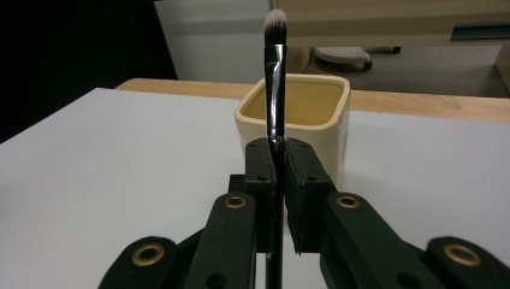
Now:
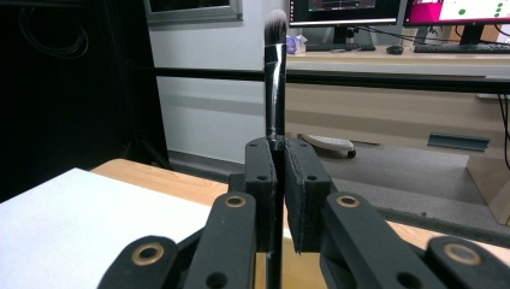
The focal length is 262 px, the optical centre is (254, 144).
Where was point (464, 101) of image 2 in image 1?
out of view
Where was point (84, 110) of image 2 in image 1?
[92, 48]
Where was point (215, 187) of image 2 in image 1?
[228, 87]
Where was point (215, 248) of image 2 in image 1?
on the gripper
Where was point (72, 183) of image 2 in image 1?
[97, 99]
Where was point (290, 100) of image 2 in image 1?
[299, 10]
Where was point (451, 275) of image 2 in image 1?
on the gripper
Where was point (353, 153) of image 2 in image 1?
[369, 64]
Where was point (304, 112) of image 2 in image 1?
[315, 22]
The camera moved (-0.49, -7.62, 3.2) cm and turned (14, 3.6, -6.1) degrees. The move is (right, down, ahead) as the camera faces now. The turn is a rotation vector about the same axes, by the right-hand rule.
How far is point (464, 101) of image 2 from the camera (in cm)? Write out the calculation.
Same point in image 1: out of view, so can't triangulate
Depth ~ 105.9 cm
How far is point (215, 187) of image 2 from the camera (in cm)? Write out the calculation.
Same point in image 1: (228, 87)
Lens distortion: small
Corrected for the turn = (228, 87) rotated by (-14, -3.6, 6.1) degrees = (215, 148)
Shift in y = 148 - 187 = -39 px
Pixels from centre = 148 - 144 = 4 px
Depth = (focal length * move down - pixels from centre * move ahead) / shift = (262 * (-7.62) - 4 * 3.2) / (-39) = (-1996.44 - 12.8) / (-39) = -2009.24 / (-39) = 51.5 cm
